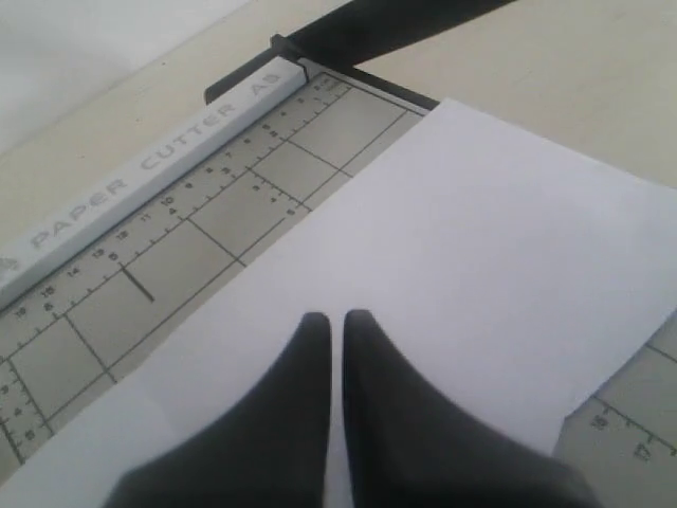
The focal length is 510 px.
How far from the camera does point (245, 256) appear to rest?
172mm

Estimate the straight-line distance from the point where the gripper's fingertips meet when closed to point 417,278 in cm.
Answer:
4.4

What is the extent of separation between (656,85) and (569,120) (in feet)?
0.153

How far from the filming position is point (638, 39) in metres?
0.266

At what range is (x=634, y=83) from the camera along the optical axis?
0.247 metres

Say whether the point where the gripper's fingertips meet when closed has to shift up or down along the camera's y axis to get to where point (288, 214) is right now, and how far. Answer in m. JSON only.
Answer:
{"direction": "up", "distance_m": 0.034}

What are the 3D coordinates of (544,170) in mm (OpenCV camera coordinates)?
(71, -20, 171)

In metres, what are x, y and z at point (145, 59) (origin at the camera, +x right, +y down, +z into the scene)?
(-0.121, -0.112, 0.336)

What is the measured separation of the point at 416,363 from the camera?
13.7 centimetres

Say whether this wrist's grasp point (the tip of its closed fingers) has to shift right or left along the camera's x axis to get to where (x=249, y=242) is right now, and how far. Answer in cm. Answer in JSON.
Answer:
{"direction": "left", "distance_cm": 2.8}

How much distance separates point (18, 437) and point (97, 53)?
24.3 cm

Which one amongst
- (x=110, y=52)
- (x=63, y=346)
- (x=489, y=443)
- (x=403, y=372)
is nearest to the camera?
(x=489, y=443)

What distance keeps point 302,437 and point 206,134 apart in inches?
6.27

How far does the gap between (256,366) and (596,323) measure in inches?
3.64

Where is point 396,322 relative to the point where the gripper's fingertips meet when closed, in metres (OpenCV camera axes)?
(0.019, -0.002, 0.024)

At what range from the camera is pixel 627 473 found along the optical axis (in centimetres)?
11.4

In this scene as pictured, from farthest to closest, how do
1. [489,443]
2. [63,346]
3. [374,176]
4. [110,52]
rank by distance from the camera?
[110,52], [374,176], [63,346], [489,443]

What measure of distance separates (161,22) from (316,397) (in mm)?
318

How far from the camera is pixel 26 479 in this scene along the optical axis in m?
0.137

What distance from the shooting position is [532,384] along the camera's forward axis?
129mm

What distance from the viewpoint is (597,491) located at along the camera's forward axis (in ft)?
0.370

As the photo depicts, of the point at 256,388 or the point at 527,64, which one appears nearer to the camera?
the point at 256,388

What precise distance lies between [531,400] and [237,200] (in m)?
0.117

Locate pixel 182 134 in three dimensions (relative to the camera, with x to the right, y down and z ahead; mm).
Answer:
(-60, -39, 205)

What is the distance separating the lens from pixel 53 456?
0.139 m

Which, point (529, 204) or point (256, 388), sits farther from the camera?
point (529, 204)

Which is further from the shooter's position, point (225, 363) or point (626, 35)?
point (626, 35)
